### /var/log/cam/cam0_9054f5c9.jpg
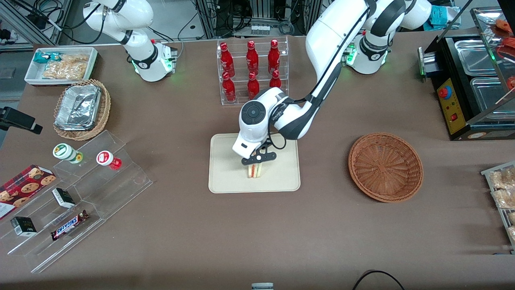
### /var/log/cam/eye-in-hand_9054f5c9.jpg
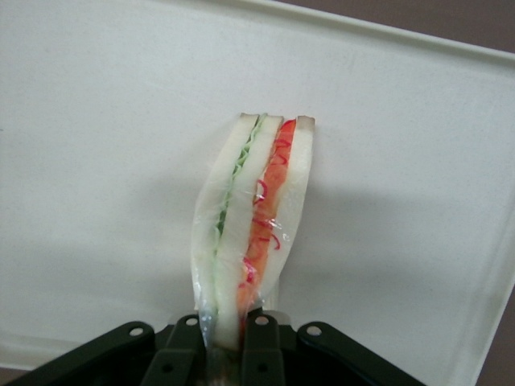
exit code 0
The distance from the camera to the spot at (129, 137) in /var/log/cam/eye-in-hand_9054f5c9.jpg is twenty centimetres.
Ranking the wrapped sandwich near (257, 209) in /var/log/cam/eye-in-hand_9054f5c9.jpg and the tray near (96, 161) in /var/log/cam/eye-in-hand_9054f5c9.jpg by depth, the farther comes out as the tray.
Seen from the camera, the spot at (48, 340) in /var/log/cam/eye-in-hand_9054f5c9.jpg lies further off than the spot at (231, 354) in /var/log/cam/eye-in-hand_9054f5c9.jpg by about twelve centimetres.
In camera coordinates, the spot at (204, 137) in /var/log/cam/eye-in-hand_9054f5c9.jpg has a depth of twenty centimetres.
